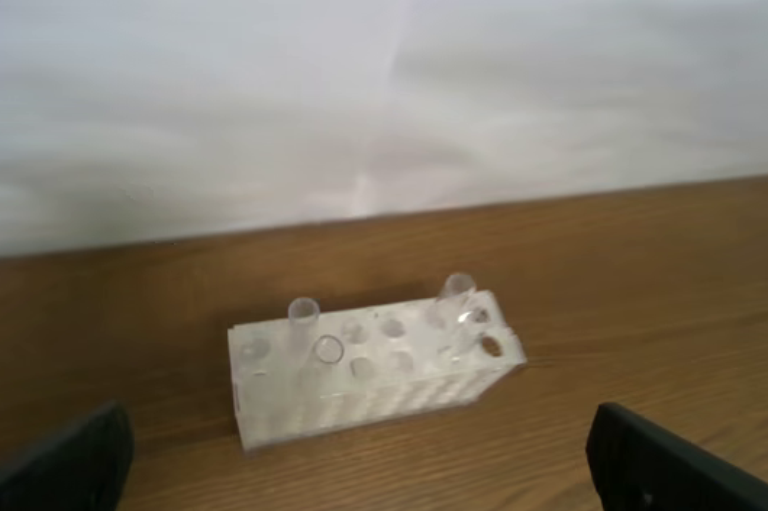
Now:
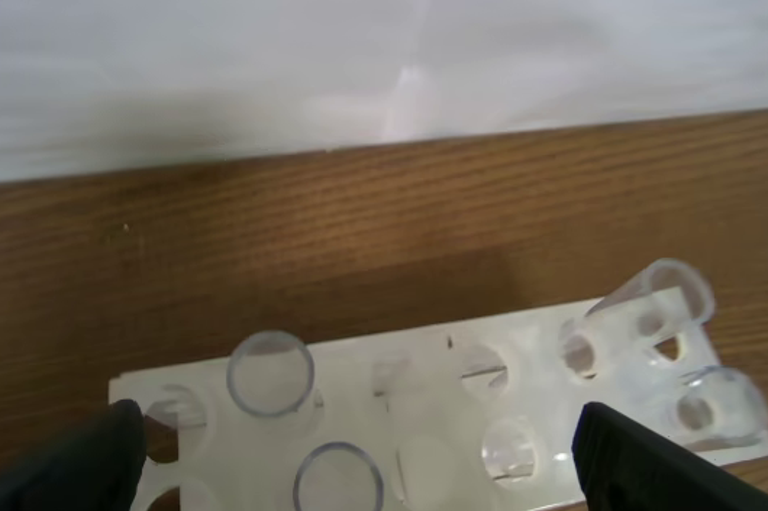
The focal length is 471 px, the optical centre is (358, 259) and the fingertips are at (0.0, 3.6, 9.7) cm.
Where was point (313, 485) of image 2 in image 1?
[319, 349]
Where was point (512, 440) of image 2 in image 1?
[405, 356]
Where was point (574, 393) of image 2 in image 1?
[435, 337]
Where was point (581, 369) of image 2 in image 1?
[439, 328]
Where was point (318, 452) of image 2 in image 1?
[321, 338]
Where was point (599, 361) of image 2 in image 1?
[447, 324]
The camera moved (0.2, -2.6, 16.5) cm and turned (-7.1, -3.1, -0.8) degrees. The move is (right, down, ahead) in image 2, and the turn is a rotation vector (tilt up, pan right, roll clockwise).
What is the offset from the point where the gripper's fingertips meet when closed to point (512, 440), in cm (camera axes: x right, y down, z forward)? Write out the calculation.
In image 1: (405, 356)
Lens distortion: small
Corrected for the turn = (405, 356) rotated by (7.1, 3.1, 0.8) degrees = (429, 298)
Parallax in y = 298 − 440 = -142 px
Pixels from centre = 298 − 259 = 39 px
Depth = (focal length × move down − pixels from centre × move ahead) / parallax = (471 × (-2.6) − 39 × 16.5) / (-142) = (-1224.6 − 643.5) / (-142) = -1868.1 / (-142) = 13.2 cm
Right of the camera = (x − centre x) × depth / focal length = (512 − 358) × 13.2 / 471 = 4.3 cm
Down from the camera = (y − centre y) × depth / focal length = (440 − 259) × 13.2 / 471 = 5.1 cm
Offset = (right, down, depth) − fingertips = (4.3, 5.1, 13.2) − (0.0, 3.6, 9.7) = (4.3, 1.5, 3.5) cm
Would the fingertips close on that exact spot? no
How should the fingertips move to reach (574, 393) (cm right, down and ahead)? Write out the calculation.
In image 1: (435, 337)
Lens distortion: small
Corrected for the turn = (435, 337) rotated by (7.1, 3.1, 0.8) degrees = (460, 280)
Parallax in x = 460 − 574 = -114 px
Pixels from centre = 460 − 358 = 102 px
Depth = (focal length × move right − pixels from centre × move ahead) / parallax = (471 × 0.2 − 102 × 16.5) / (-114) = (94.2 − 1683) / (-114) = -1588.8 / (-114) = 13.9 cm
Right of the camera = (x − centre x) × depth / focal length = (574 − 358) × 13.9 / 471 = 6.4 cm
Down from the camera = (y − centre y) × depth / focal length = (393 − 259) × 13.9 / 471 = 4.0 cm
Offset = (right, down, depth) − fingertips = (6.4, 4.0, 13.9) − (0.0, 3.6, 9.7) = (6.4, 0.4, 4.2) cm
Would the fingertips close on that exact spot? no
